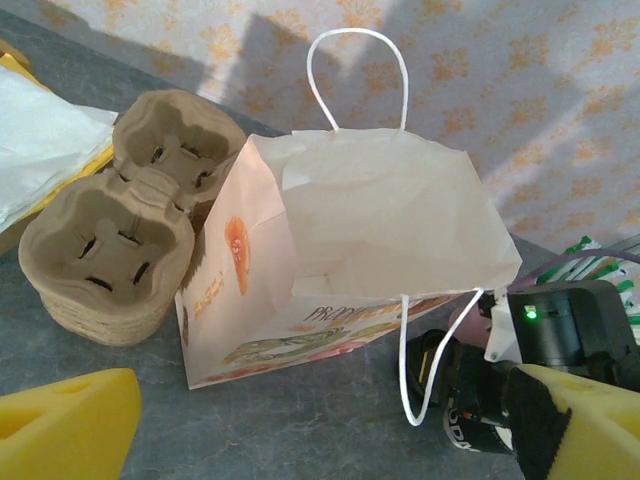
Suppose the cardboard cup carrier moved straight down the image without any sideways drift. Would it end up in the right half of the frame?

no

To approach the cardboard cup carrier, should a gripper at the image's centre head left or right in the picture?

left

